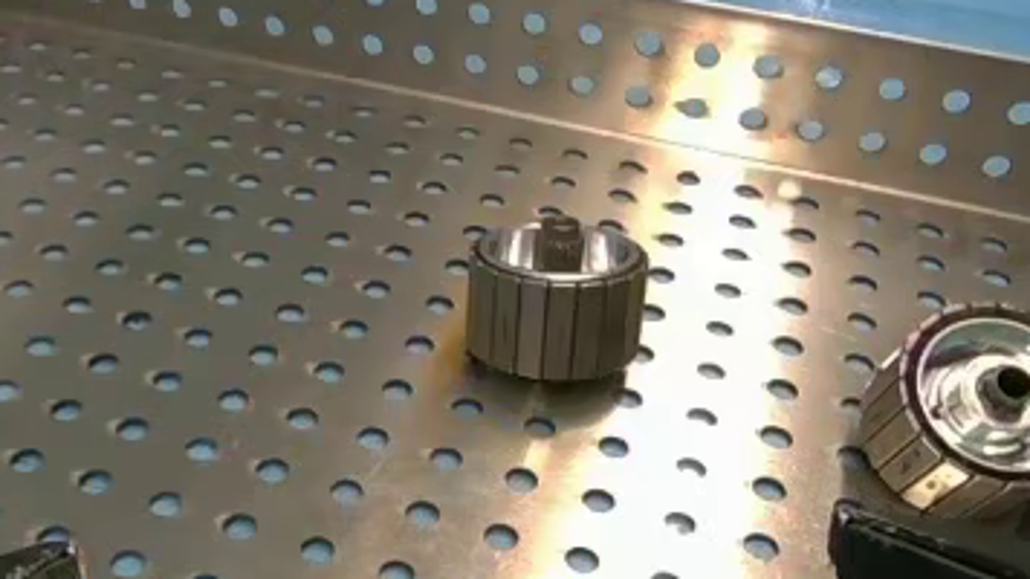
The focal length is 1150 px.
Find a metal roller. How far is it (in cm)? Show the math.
Location: (556, 285)
Edge pixels: (471, 288), (640, 309)
Size in pixels = sqrt((640 - 471)**2 + (309 - 288)**2) = 170 px
Actual size ~ 3.6 cm
Depth = focal length * actual size / size in pixels = 1150 * 3.6 / 170 = 24.4 cm
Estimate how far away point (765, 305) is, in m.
0.261
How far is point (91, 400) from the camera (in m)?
0.241
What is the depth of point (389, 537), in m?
0.216
